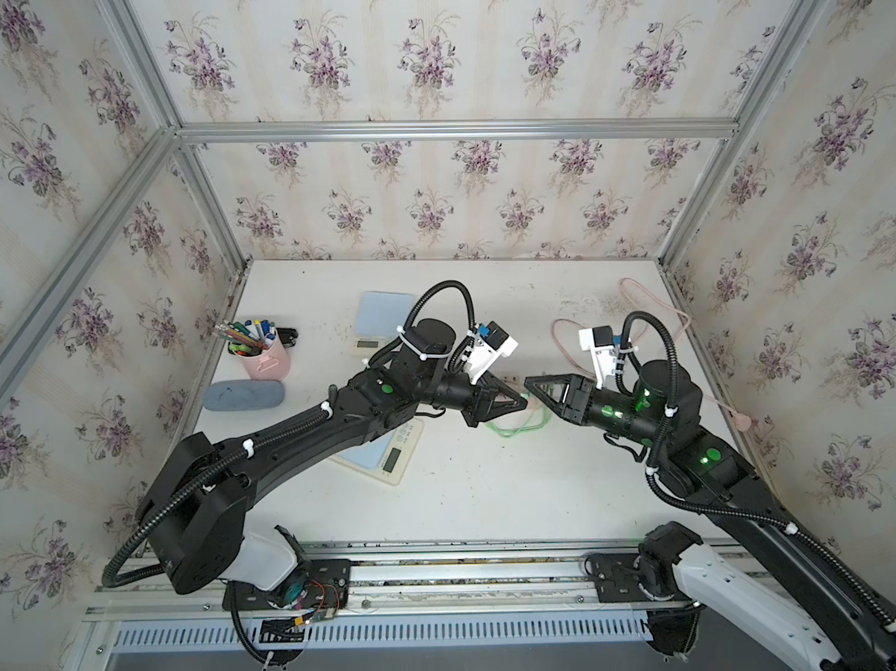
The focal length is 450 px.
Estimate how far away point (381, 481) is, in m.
0.844
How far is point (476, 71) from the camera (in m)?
0.910
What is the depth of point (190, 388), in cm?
102.0
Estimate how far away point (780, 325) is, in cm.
89.1
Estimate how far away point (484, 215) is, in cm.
116.3
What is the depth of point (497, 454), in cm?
88.7
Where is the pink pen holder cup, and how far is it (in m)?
(272, 363), 0.924 m
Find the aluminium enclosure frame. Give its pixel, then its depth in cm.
(733, 131), 96.0 cm
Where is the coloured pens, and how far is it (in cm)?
(249, 337), 94.0 cm
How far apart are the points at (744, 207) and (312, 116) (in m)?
0.957
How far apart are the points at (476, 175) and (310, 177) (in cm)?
39.3
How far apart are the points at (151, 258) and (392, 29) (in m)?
0.649
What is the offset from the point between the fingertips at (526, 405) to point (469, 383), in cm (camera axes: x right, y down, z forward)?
-9.1, -4.3, -4.5
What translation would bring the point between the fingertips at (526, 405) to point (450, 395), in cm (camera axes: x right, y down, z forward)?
-11.9, -2.7, -5.7
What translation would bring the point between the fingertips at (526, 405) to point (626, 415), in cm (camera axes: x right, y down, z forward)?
11.3, -1.1, -10.9
